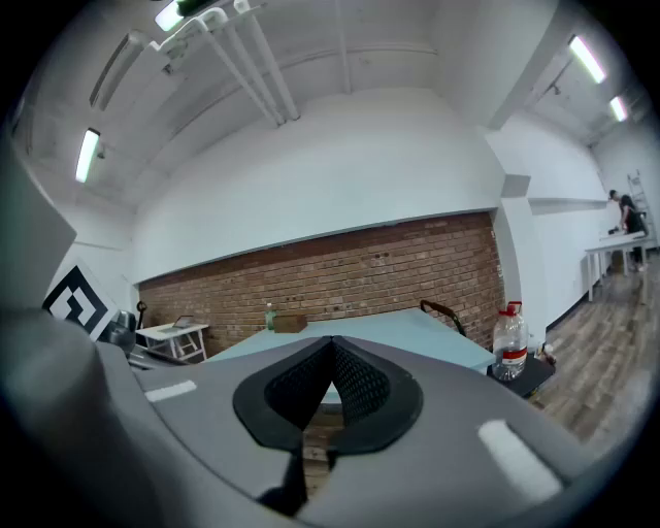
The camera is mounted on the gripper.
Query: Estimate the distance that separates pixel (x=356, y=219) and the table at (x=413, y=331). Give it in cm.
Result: 78.7 cm
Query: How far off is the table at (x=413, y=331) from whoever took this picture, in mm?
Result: 671 mm
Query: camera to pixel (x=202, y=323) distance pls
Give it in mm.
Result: 1420 mm
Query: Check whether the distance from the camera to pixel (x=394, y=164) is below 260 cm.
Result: yes
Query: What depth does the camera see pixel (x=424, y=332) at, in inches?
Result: 24.5 in
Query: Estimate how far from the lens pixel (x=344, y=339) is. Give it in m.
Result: 0.098 m
